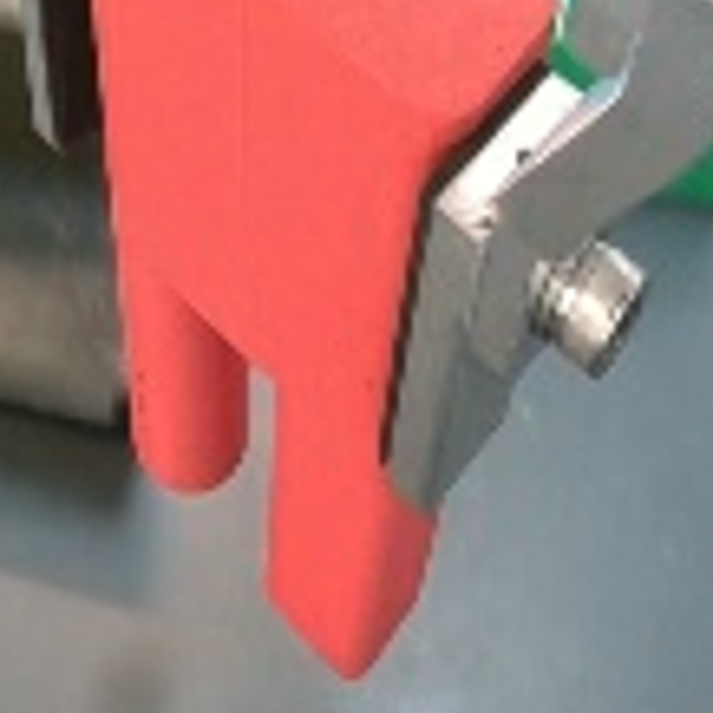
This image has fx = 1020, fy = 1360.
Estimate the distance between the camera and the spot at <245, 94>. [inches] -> around 5.0 in
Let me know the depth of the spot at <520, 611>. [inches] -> around 11.9 in
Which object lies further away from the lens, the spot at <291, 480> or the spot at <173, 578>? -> the spot at <173, 578>
